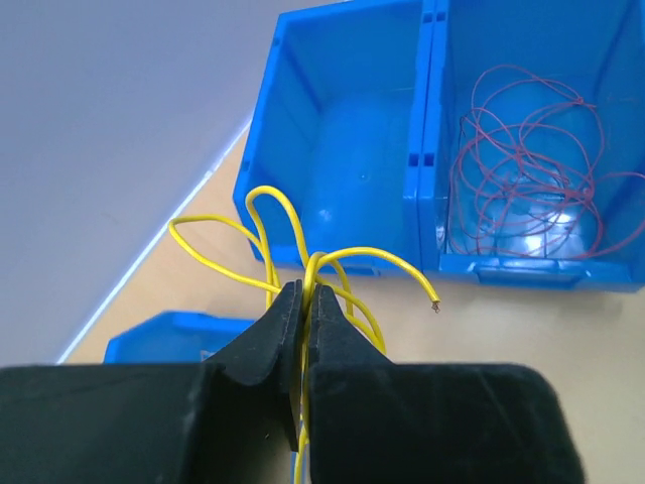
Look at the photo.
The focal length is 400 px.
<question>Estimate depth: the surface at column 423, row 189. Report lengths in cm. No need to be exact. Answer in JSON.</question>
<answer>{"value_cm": 27}</answer>
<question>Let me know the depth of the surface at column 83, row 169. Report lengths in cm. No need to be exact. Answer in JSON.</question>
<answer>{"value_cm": 39}</answer>
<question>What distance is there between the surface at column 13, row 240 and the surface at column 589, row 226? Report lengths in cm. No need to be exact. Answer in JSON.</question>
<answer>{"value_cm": 52}</answer>
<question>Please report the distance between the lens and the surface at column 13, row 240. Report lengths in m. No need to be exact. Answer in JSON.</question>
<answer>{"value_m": 0.37}</answer>
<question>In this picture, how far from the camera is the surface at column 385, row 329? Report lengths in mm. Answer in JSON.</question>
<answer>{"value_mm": 362}</answer>
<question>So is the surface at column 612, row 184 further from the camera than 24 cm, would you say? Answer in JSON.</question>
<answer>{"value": true}</answer>
